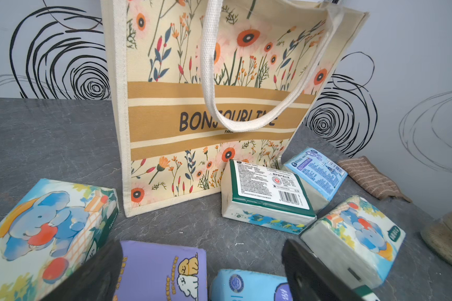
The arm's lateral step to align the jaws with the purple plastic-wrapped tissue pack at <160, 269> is 4.2 centimeters to the left.
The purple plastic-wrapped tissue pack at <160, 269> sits 17.2 centimeters from the camera.
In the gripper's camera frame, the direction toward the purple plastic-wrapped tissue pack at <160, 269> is down.
